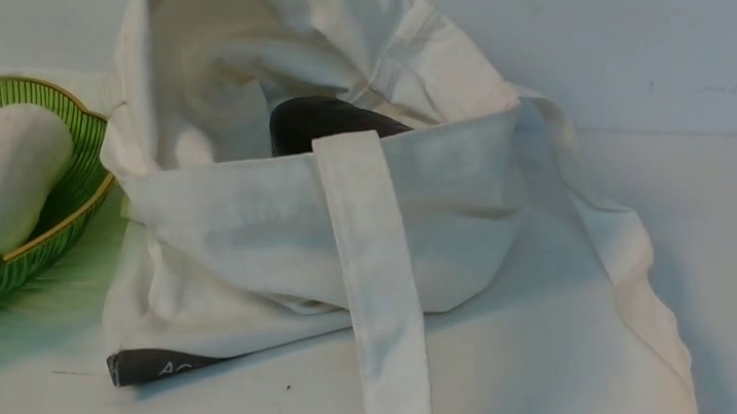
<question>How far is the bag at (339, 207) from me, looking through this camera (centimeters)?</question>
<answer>32.8 cm.</answer>
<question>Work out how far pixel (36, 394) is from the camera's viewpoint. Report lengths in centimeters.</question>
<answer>34.6 cm.</answer>
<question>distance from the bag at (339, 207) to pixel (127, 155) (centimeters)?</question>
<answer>10.9 cm.</answer>
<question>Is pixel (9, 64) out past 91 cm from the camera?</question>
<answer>No.</answer>
